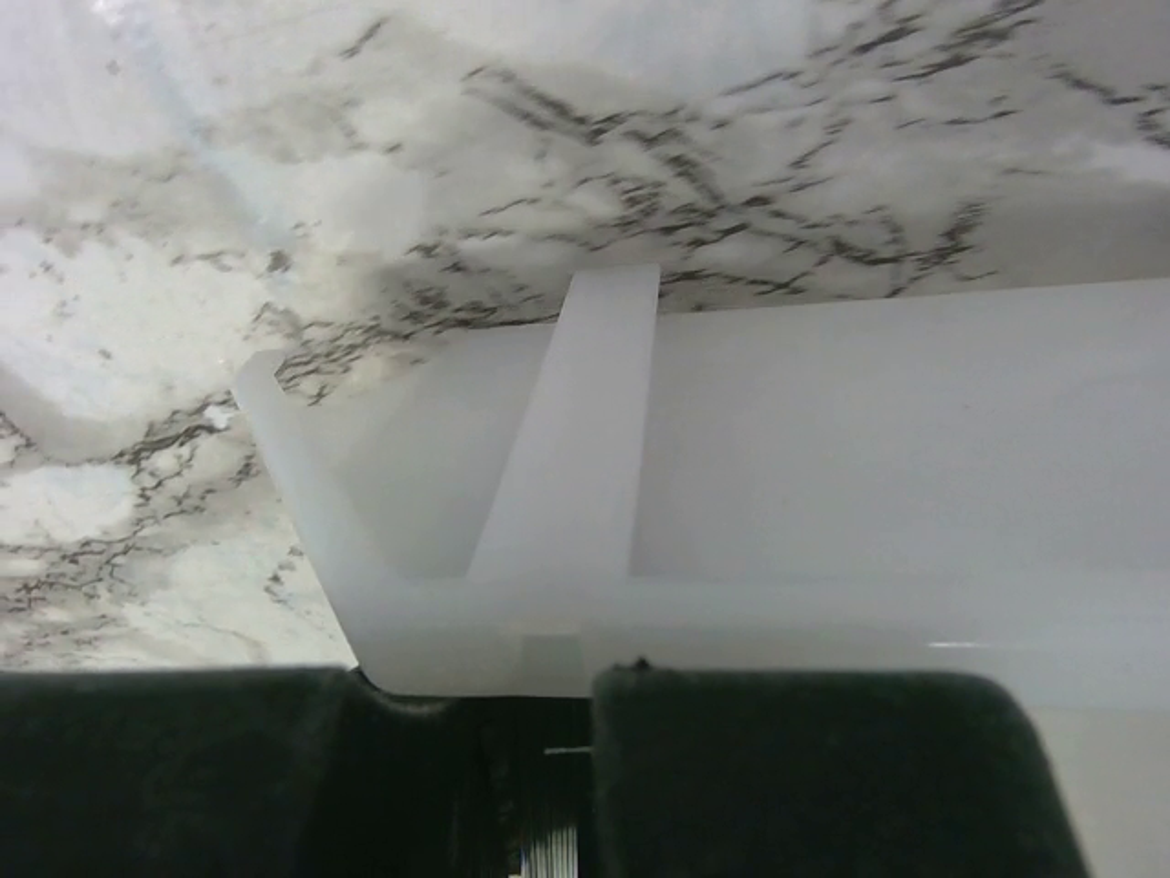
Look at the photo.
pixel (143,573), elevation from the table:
0 millimeters
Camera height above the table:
109 millimeters
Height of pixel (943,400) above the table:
33 millimeters
